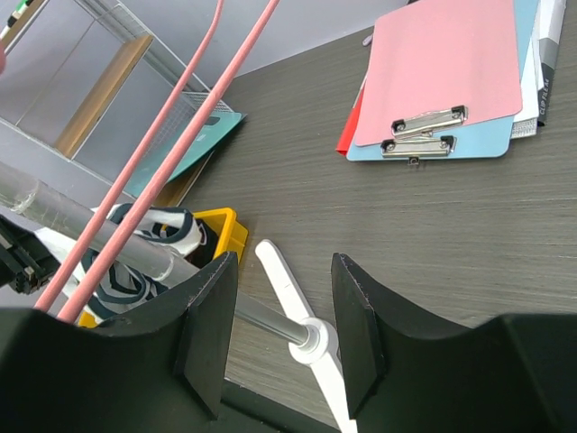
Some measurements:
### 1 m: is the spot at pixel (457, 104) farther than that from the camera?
no

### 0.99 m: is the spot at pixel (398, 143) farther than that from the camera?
no

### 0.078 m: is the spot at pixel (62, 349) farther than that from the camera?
no

